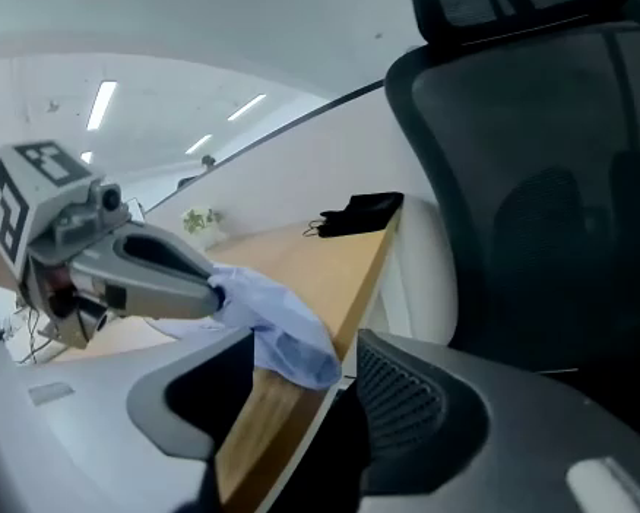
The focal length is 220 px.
Out of the spot at (330, 319) and the spot at (482, 255), the one further from the camera is the spot at (482, 255).
Along the camera's viewing axis, the spot at (170, 298) is 122 mm out.
Given the spot at (452, 177) and the spot at (110, 246), the farther one from the lens is the spot at (452, 177).
Looking through the camera, the spot at (471, 73) is about 211 mm away.
